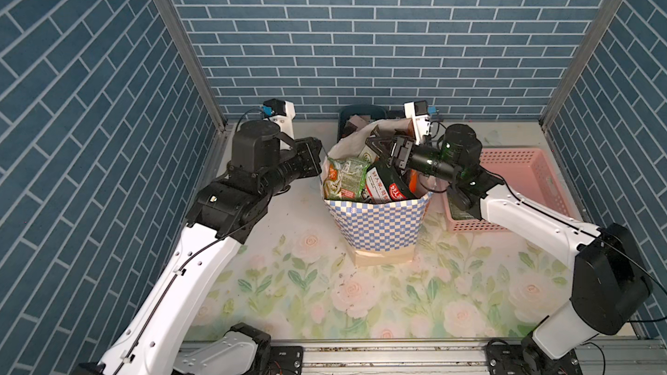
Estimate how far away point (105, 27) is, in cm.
72.9
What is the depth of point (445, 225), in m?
0.98
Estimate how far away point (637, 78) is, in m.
0.85
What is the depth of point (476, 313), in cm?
82.9
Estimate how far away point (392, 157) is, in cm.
68.1
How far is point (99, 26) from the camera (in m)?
0.71
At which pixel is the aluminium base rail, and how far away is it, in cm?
(323, 367), 76.1 cm
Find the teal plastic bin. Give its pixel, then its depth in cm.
(360, 109), 120.9 cm
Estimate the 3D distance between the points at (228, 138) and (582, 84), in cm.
118.7
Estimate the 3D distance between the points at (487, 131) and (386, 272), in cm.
63.5
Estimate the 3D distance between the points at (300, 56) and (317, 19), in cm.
14.5
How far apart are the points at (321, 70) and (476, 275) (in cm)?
76.1
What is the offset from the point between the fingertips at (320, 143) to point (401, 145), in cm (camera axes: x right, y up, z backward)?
16.3, -0.3, 1.9
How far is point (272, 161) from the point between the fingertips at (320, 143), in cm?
19.4
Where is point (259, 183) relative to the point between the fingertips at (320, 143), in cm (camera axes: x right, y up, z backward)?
-5.7, -6.2, 20.3
